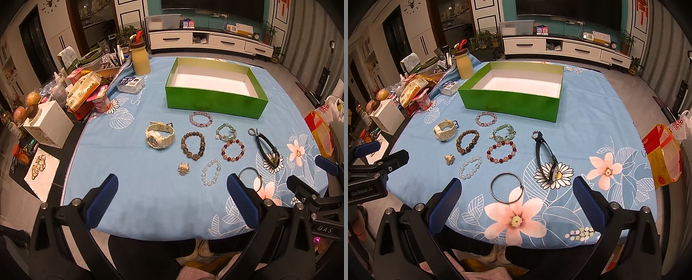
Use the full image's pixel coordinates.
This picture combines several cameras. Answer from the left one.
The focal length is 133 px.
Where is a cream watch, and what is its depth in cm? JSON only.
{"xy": [159, 137], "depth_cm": 26.5}
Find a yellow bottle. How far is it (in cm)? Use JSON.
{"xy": [141, 57], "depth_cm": 43.6}
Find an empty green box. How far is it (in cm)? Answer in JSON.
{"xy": [215, 103], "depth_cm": 32.0}
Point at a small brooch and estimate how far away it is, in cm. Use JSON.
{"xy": [183, 169], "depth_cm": 25.1}
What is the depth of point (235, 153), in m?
0.275
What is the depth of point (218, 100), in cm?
31.1
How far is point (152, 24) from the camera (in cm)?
129.8
